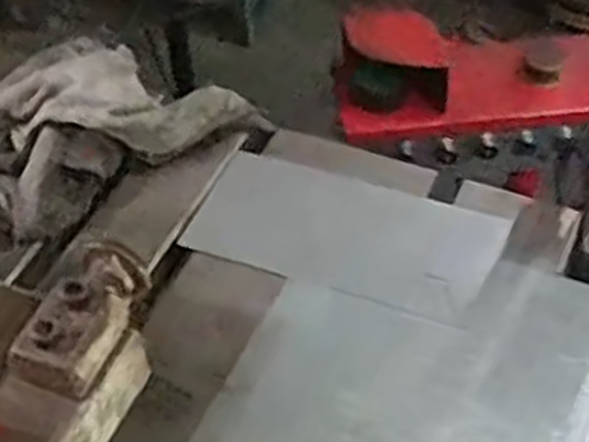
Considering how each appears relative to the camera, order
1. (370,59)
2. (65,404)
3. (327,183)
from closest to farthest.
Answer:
1. (65,404)
2. (327,183)
3. (370,59)

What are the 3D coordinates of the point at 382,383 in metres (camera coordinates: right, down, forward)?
(0.065, 0.121, 0.722)

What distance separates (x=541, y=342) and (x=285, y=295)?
0.204 metres

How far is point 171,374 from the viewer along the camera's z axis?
0.737 meters

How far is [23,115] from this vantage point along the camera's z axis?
867mm

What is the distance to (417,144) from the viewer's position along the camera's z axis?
1.346 m

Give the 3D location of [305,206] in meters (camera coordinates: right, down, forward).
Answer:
(0.009, -0.012, 0.843)

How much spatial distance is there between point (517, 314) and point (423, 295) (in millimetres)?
75

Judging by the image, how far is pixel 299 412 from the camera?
0.702 meters

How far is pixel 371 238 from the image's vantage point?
81.4cm

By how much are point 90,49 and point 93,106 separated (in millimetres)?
100

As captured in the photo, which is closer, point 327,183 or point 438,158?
point 327,183

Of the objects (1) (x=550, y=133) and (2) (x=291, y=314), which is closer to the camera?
(2) (x=291, y=314)

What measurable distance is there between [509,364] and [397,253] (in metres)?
0.132

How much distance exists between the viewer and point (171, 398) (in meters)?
0.725

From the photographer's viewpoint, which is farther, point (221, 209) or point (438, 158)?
point (438, 158)

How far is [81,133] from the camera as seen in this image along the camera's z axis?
2.842ft

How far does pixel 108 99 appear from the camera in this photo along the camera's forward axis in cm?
85.8

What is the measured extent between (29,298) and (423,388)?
28.9 cm

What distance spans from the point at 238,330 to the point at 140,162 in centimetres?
20.3

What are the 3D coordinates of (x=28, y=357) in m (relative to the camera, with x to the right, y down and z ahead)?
(-0.150, 0.077, 0.555)

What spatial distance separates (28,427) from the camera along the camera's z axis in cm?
55.7

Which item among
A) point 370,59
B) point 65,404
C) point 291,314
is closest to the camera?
point 65,404
